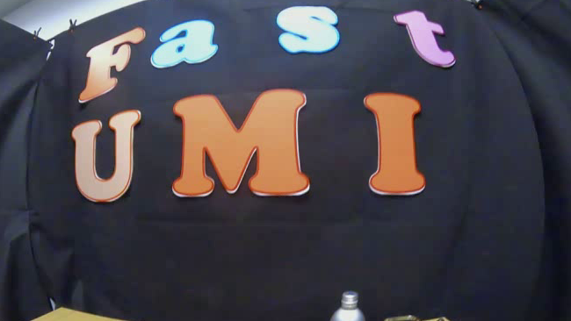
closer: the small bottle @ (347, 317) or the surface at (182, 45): small bottle @ (347, 317)
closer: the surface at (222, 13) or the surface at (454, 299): surface at (454, 299)
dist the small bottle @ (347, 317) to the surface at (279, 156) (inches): 19.3
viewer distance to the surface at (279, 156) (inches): 30.1
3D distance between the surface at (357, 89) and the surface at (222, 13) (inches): 23.2
